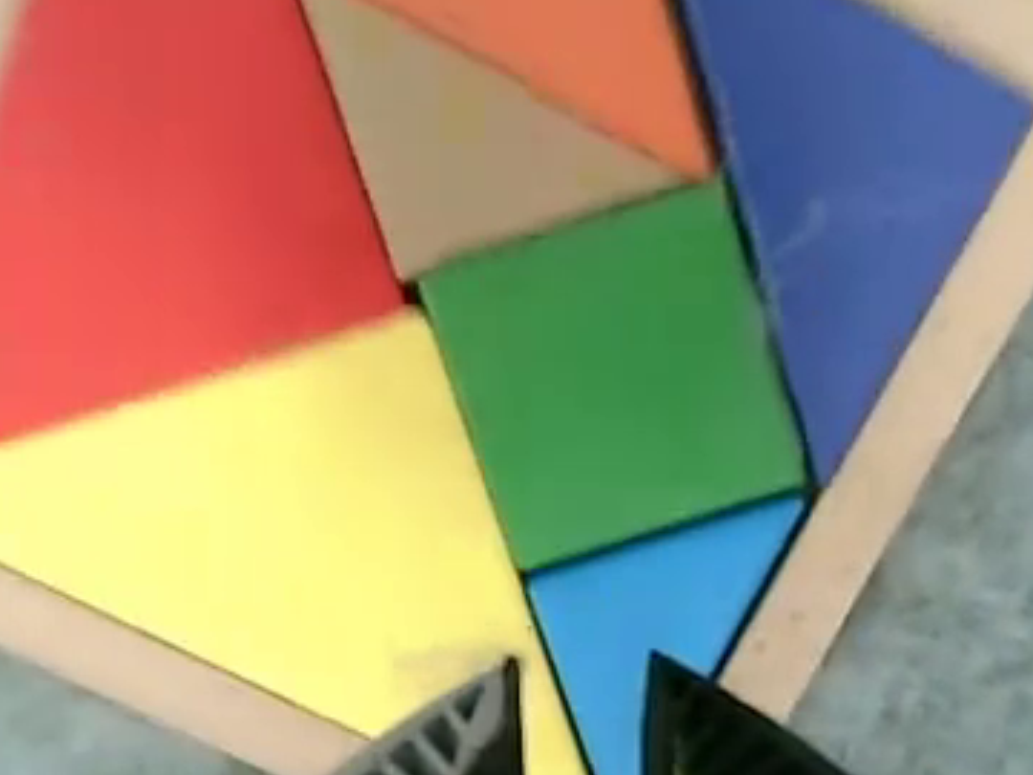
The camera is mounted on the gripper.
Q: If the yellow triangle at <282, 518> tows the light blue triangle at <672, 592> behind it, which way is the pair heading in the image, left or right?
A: Left
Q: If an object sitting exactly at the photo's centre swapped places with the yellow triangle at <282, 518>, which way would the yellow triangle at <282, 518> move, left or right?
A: Right
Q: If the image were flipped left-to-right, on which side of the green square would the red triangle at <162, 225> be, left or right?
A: Right
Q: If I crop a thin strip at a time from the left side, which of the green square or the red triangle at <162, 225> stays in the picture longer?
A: The green square
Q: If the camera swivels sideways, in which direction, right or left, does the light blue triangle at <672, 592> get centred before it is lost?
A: Right
